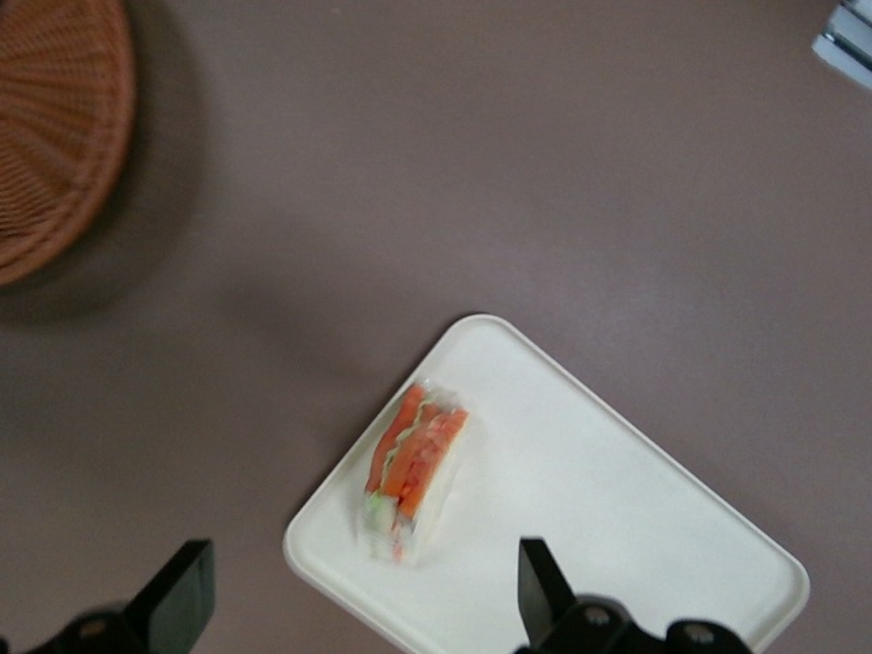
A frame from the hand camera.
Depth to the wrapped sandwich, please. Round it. 35 centimetres
